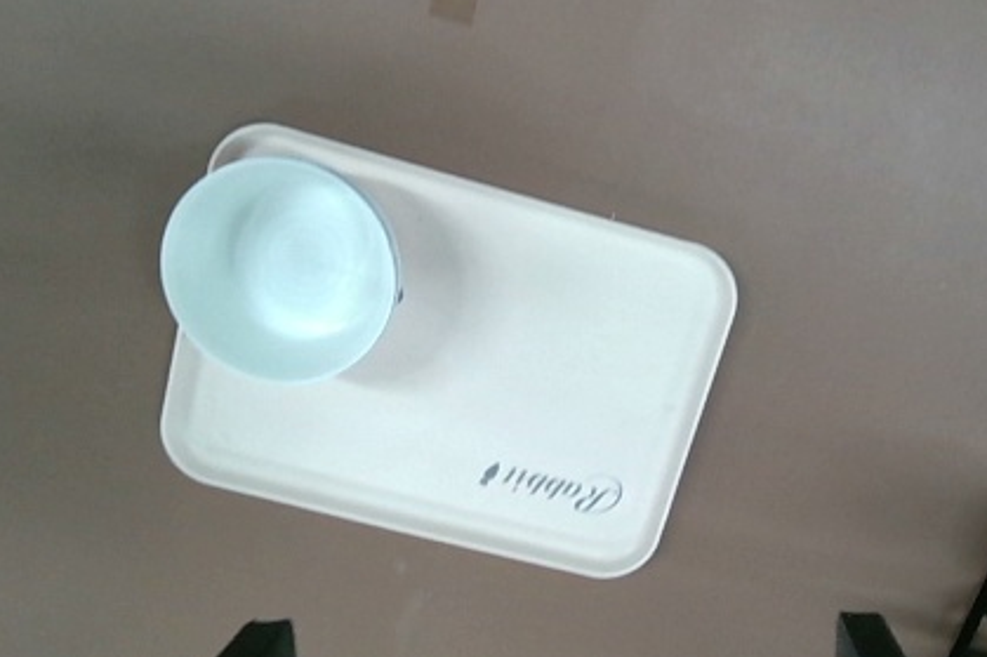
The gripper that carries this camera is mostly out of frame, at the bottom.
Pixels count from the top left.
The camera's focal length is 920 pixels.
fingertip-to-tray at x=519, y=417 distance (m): 0.394
